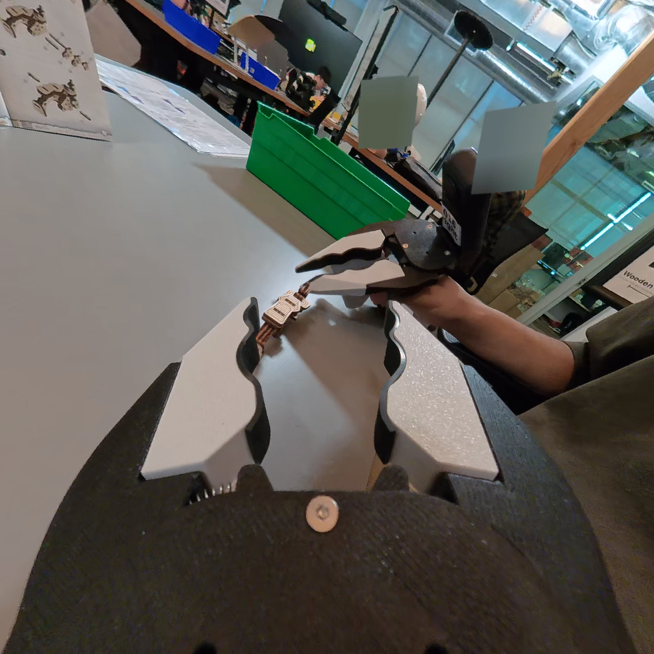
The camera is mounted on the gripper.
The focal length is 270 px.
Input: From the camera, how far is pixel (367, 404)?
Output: 23.9 cm
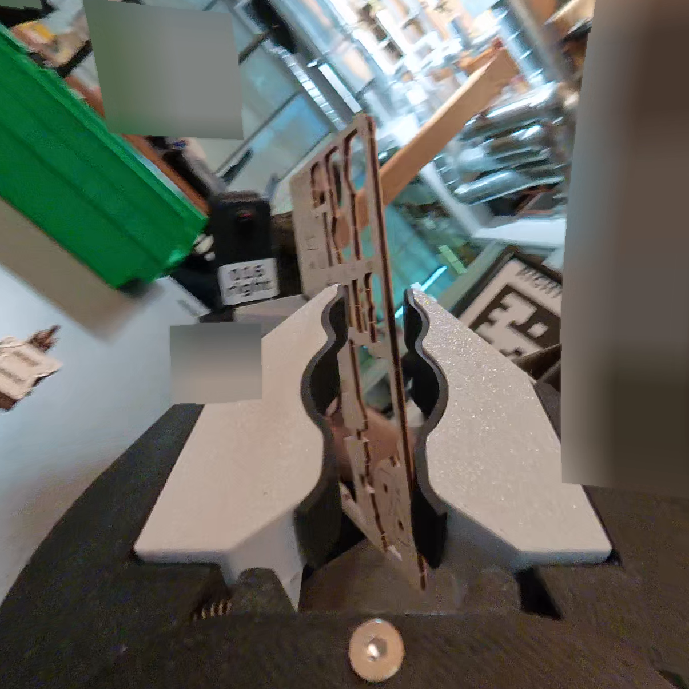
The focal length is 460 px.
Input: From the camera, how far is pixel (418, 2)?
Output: 352.3 cm
